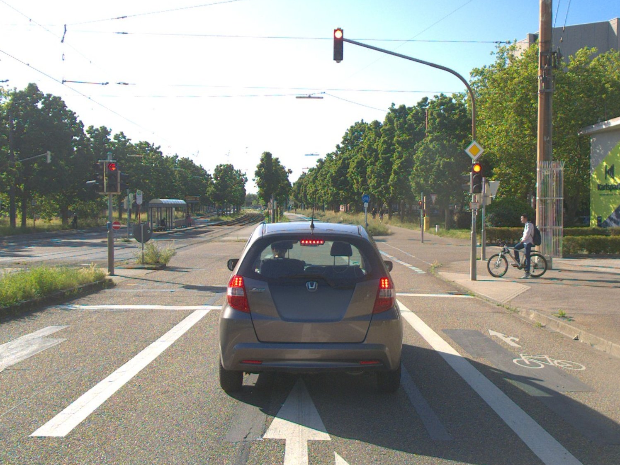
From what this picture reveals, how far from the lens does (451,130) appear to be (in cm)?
5366

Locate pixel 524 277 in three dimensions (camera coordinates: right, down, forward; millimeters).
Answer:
(6111, 1228, 18894)

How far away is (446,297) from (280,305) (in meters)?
9.42

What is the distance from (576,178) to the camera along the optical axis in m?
54.4

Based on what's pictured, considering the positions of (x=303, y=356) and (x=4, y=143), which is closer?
(x=303, y=356)

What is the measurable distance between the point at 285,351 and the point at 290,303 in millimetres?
387

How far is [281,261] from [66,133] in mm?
64895

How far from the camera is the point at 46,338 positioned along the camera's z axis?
8.87 meters

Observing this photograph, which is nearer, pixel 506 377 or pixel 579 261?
pixel 506 377

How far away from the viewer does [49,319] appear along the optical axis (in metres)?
10.8

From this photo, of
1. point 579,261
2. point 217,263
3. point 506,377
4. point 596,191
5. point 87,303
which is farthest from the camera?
point 596,191

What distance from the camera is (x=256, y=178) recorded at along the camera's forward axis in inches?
2643

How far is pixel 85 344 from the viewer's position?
8501 millimetres

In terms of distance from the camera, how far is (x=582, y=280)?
17.6 meters

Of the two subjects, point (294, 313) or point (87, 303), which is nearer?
point (294, 313)

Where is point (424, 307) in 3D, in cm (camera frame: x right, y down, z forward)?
(214, 134, 1252)

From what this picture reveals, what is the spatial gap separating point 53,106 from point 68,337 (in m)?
65.2

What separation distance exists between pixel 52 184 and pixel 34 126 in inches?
221

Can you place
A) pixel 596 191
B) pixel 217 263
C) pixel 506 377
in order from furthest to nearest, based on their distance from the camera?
pixel 596 191
pixel 217 263
pixel 506 377

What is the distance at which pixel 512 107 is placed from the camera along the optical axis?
5520 cm

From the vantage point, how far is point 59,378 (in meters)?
6.74

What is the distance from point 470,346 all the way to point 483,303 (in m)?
5.21

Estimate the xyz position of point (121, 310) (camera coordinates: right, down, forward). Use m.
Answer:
(-3.27, 1.29, 11.75)
